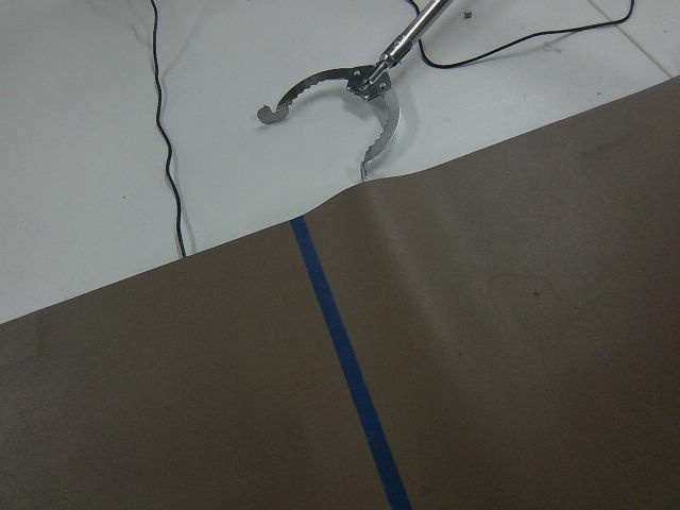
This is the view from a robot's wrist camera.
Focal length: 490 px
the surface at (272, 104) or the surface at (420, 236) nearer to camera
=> The surface at (420, 236).
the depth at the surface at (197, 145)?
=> 554 millimetres.
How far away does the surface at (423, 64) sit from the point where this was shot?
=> 567 millimetres.
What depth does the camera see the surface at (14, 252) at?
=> 514 millimetres.
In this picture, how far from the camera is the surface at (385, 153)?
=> 511 millimetres.
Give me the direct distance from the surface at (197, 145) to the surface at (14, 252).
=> 220 millimetres.
